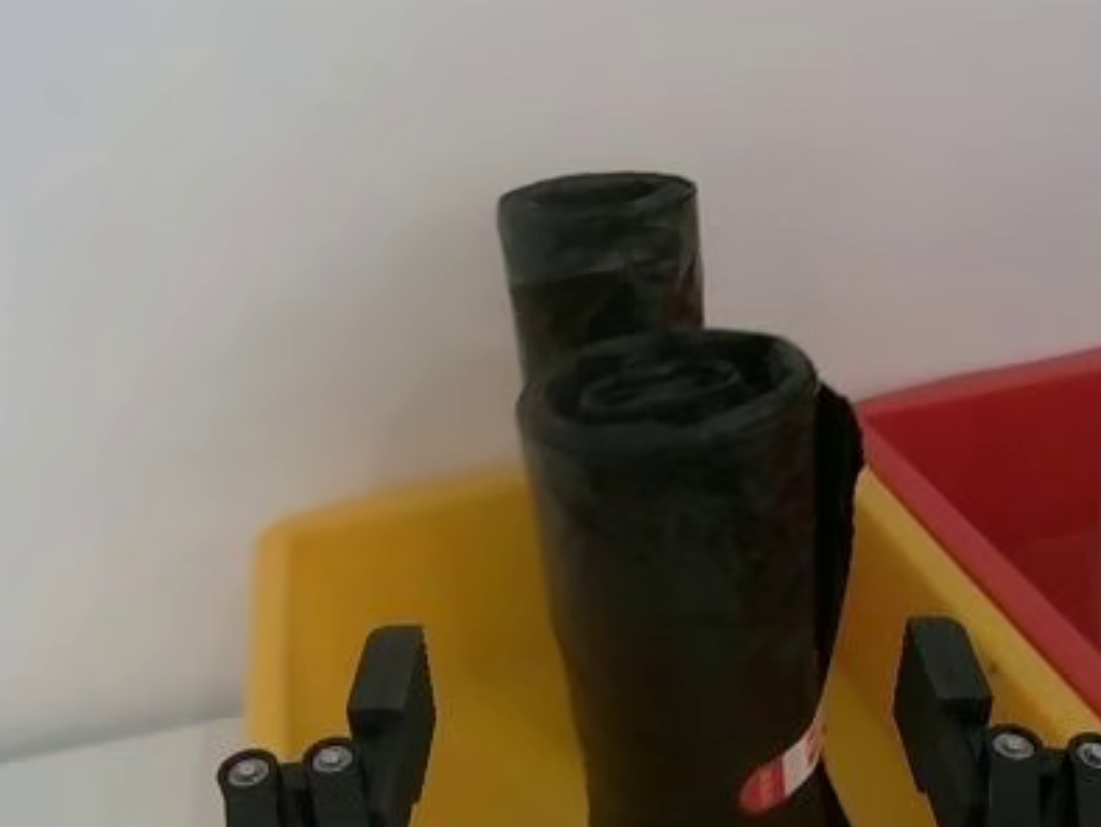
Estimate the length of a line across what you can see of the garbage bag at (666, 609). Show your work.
Actual size ≈ 4.8 cm
Edges: (553, 610), (840, 608)
Apparent size = √((840 - 553)² + (610 - 608)²) = 287 px
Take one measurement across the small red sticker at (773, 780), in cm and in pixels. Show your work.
Actual size ≈ 2.0 cm
Edges: (744, 807), (824, 736)
Apparent size = √((824 - 744)² + (807 - 736)²) = 107 px
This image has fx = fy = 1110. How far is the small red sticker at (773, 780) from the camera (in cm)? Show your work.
Depth = focal length · actual size / apparent size = 1110 · 2.0 / 107 = 20.7 cm
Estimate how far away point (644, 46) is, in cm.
30.7
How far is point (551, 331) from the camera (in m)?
0.246
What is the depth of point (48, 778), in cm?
33.7
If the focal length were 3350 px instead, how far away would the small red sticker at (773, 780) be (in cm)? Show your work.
Depth = focal length · actual size / apparent size = 3350 · 2.0 / 107 = 62.6 cm
